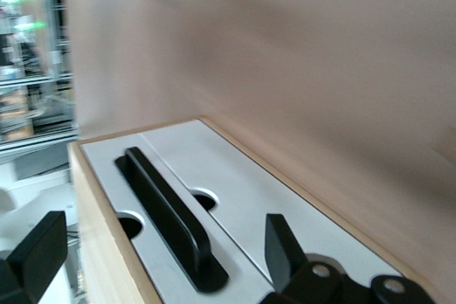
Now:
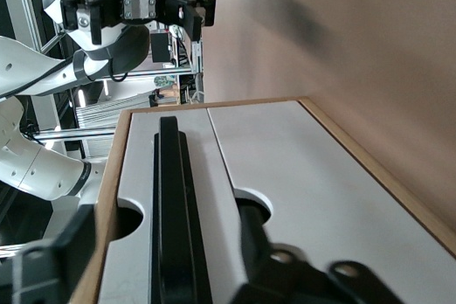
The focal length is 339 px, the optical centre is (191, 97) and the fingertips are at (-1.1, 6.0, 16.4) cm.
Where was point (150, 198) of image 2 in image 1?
[139, 208]
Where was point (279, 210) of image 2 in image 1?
[221, 198]
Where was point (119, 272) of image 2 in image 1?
[150, 254]
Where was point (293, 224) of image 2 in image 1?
[233, 205]
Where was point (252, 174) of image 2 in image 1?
[196, 178]
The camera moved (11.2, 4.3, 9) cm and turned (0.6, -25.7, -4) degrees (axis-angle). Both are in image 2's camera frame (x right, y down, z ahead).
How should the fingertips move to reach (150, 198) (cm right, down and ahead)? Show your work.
In image 1: (139, 208)
Lens distortion: small
With the camera's turn undone = (139, 208) rotated by (-0.6, 25.7, 4) degrees = (286, 217)
Parallax in x = 286 - 150 = 136 px
Pixels from centre = 286 - 191 = 95 px
Depth = (focal length · move right - pixels from centre · move ahead) / parallax = (339 · 11.2 - 95 · 9) / 136 = (3796.8 - 855) / 136 = 2941.8 / 136 = 21.6 cm
Right of the camera = (x - centre x) · depth / focal length = (150 - 191) · 21.6 / 339 = -2.6 cm
Down from the camera = (y - centre y) · depth / focal length = (198 - 97) · 21.6 / 339 = 6.4 cm
From the fingertips = (right, down, depth) - fingertips = (-2.6, 6.4, 21.6) - (-1.1, 6.0, 16.4) = (-1.5, 0.4, 5.2) cm
Between the fingers? no
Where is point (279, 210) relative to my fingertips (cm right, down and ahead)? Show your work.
In image 1: (221, 198)
Lens distortion: small
With the camera's turn undone = (221, 198) rotated by (-0.6, 25.7, 4) degrees = (384, 226)
Parallax in x = 384 - 279 = 105 px
Pixels from centre = 384 - 191 = 193 px
Depth = (focal length · move right - pixels from centre · move ahead) / parallax = (339 · 11.2 - 193 · 9) / 105 = (3796.8 - 1737) / 105 = 2059.8 / 105 = 19.6 cm
Right of the camera = (x - centre x) · depth / focal length = (279 - 191) · 19.6 / 339 = 5.1 cm
Down from the camera = (y - centre y) · depth / focal length = (210 - 97) · 19.6 / 339 = 6.5 cm
From the fingertips = (right, down, depth) - fingertips = (5.1, 6.5, 19.6) - (-1.1, 6.0, 16.4) = (6.2, 0.5, 3.2) cm
Between the fingers? no
